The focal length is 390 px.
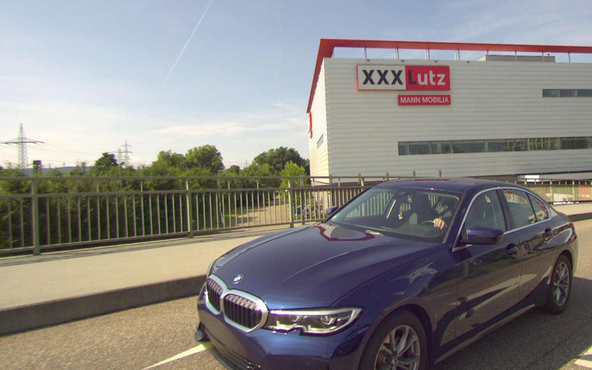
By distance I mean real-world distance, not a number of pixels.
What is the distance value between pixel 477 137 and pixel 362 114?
23.1 metres

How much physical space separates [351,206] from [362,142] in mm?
65387

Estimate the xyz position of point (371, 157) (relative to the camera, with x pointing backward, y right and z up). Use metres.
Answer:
(-68.59, 13.71, 4.71)

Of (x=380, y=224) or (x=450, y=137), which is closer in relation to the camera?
(x=380, y=224)

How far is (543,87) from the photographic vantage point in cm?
7291

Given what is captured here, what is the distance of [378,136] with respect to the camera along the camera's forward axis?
225 ft

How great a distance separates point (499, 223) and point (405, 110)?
6934 cm

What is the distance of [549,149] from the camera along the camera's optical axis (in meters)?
73.3

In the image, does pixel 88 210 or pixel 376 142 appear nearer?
pixel 88 210

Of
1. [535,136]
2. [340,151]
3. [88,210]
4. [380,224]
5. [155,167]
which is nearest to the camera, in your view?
[380,224]

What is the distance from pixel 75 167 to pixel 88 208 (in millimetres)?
2777

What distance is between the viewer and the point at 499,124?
71.8 metres

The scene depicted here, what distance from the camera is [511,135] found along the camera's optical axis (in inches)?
2840

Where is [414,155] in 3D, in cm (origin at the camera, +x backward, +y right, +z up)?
(-6968, 2199, 522)

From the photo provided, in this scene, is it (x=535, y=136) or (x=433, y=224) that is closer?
(x=433, y=224)

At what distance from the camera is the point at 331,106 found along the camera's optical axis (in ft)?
222

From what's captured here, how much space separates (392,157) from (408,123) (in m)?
6.81

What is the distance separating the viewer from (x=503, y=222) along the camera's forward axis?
3.73 metres

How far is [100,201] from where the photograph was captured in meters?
28.7

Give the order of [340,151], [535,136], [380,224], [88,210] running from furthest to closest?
[535,136]
[340,151]
[88,210]
[380,224]

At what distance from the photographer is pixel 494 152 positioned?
235 ft

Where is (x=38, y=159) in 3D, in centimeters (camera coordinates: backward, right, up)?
(-2934, -1843, 177)

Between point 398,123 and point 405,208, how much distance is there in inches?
2664
